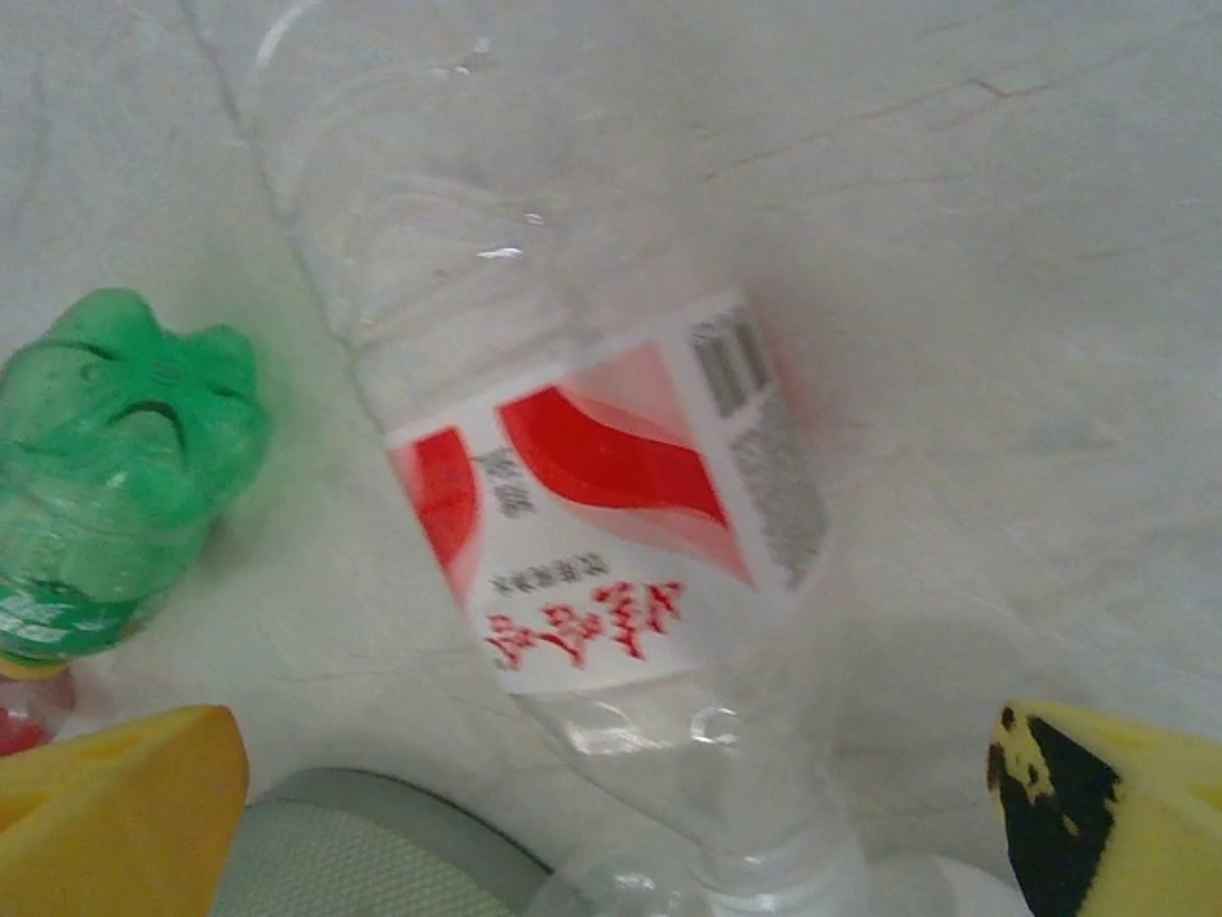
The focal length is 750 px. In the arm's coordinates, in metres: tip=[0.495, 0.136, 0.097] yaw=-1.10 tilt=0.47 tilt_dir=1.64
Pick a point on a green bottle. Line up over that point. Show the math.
Green bottle: at (115, 459)
Spot straight below the gripper: (669, 666)
Offset right in the image ≈ -0.151 m
Offset up in the image ≈ 0.010 m
Image right, in the arm's axes = (cos(yaw), sin(yaw)) = (cos(-1.10), sin(-1.10)) = (0.454, -0.891)
Image up, in the arm's axes = (-sin(yaw), cos(yaw)) = (0.891, 0.454)
Move = offset right · image right + offset up · image up = -0.151 · (0.454, -0.891) + 0.010 · (0.891, 0.454) = (-0.060, 0.139) m
Target = tip + move = (0.495, 0.136) + (-0.060, 0.139) = (0.435, 0.275) m
Distance to move = √((-0.060)² + 0.139²) = 0.151 m
Lined up to begin with (within 0.02 m)? 0.151 ≥ 0.02, so no
